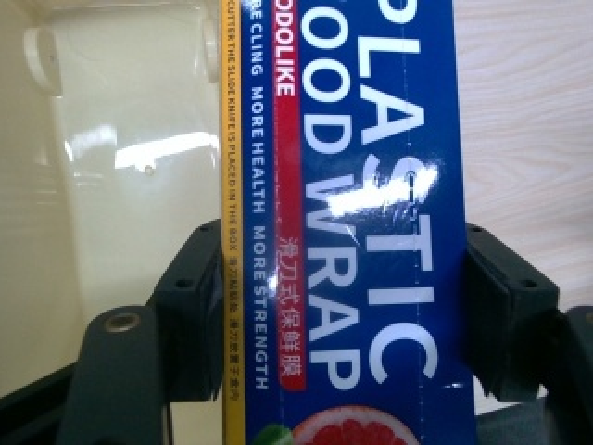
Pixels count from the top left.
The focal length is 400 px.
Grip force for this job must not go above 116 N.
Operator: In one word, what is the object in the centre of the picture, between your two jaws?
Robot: Box
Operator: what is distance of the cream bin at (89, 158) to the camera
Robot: roughly 0.336 m
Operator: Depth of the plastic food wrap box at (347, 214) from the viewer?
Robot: roughly 0.087 m
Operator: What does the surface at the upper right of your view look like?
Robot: Pale wood grain
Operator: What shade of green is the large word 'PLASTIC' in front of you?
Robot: It's white, not green
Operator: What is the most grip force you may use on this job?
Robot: 116 N
